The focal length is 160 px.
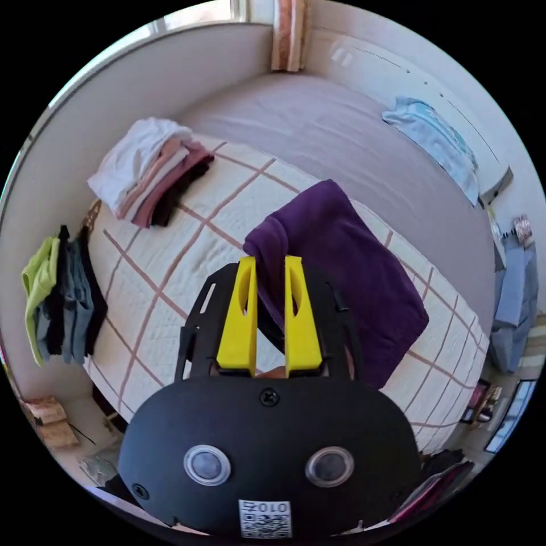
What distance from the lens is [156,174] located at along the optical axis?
0.971 ft

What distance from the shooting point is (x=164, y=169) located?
11.94 inches

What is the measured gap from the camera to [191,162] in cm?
34.3
